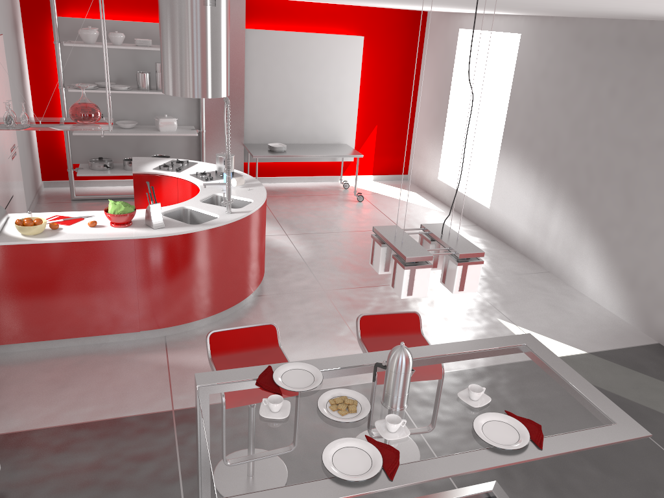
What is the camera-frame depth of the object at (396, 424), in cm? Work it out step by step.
Edge pixels: (385, 422), (406, 422)
True span across the view ≈ 7.9 cm
Span in pixels = 406 − 385 = 21 px
Focal length ≈ 580 px
Distance from the camera = focal length × true span / span in pixels = 580 × 7.9 / 21 = 218.2 cm
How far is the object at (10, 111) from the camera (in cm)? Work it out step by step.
Edge pixels: (10, 101), (10, 124)
True span across the view ≈ 15.9 cm
Span in pixels = 124 − 101 = 23 px
Distance from the camera = focal length × true span / span in pixels = 580 × 15.9 / 23 = 401.0 cm
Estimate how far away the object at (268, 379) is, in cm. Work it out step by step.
Edge pixels: (268, 365), (281, 396)
True span across the view ≈ 14.0 cm
Span in pixels = √((281 − 268)² + (396 − 365)²) = 34 px
Distance from the camera = focal length × true span / span in pixels = 580 × 14.0 / 34 = 238.8 cm
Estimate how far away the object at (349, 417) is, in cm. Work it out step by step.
Edge pixels: (317, 405), (370, 405)
True span across the view ≈ 21.2 cm
Span in pixels = 370 − 317 = 53 px
Distance from the camera = focal length × true span / span in pixels = 580 × 21.2 / 53 = 232.0 cm
